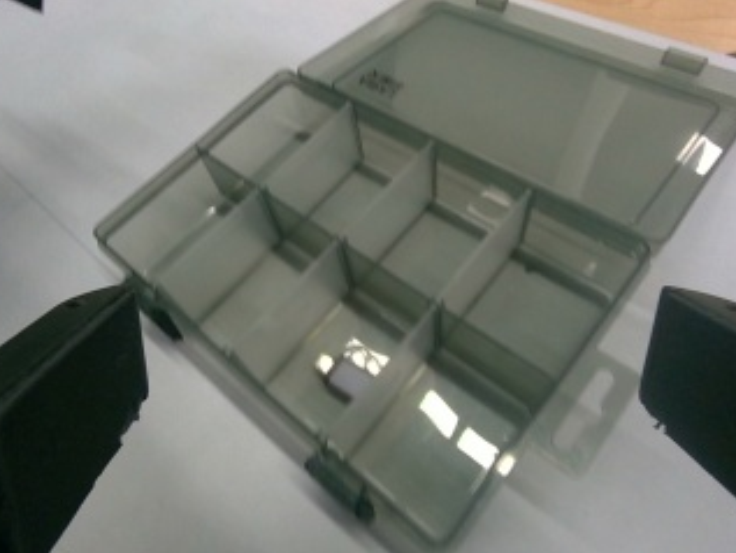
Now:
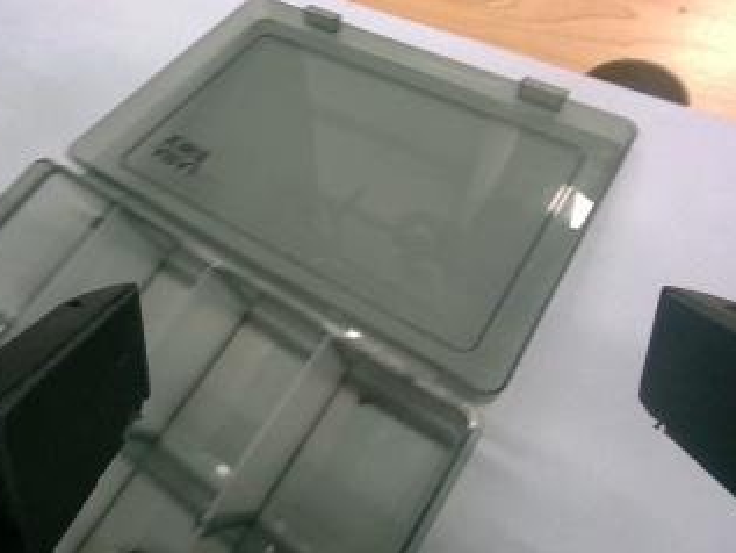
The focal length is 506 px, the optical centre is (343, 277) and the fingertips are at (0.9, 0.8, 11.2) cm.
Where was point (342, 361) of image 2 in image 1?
[519, 232]
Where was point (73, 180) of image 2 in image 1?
[301, 90]
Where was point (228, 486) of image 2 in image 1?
[450, 287]
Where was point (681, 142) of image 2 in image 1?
out of view
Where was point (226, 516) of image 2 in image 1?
[446, 307]
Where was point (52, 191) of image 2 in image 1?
[285, 97]
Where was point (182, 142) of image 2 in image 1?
[381, 76]
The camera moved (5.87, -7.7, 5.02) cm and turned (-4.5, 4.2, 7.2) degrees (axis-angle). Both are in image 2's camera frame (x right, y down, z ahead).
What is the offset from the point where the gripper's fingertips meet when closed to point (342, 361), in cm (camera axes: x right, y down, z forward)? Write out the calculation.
Match in image 1: (519, 232)
Lens distortion: small
Corrected for the turn = (519, 232) rotated by (4.5, -4.2, -7.2) degrees = (471, 174)
Parallax in y = 174 - 361 = -187 px
Pixels from centre = 174 - 277 = -103 px
Depth = (focal length * move down - pixels from centre * move ahead) / parallax = (506 * (-7.7) - (-103) * 5.02) / (-187) = (-3896.2 - (-517.06)) / (-187) = -3379.14 / (-187) = 18.1 cm
Right of the camera = (x - centre x) * depth / focal length = (342 - 343) * 18.1 / 506 = 0.0 cm
Down from the camera = (y - centre y) * depth / focal length = (361 - 277) * 18.1 / 506 = 3.0 cm
From the fingertips = (right, down, depth) - fingertips = (0.0, 3.0, 18.1) - (0.9, 0.8, 11.2) = (-0.9, 2.2, 6.9) cm
Between the fingers? no
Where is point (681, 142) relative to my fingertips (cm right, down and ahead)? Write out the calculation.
Match in image 1: out of view, so can't triangulate
Depth ≈ 20.6 cm
Right of the camera = (x - centre x) * depth / focal length = (681 - 343) * 20.6 / 506 = 13.8 cm
Down from the camera = (y - centre y) * depth / focal length = (142 - 277) * 20.6 / 506 = -5.5 cm
From the fingertips = (right, down, depth) - fingertips = (13.8, -5.5, 20.6) - (0.9, 0.8, 11.2) = (12.9, -6.3, 9.4) cm
Between the fingers? no
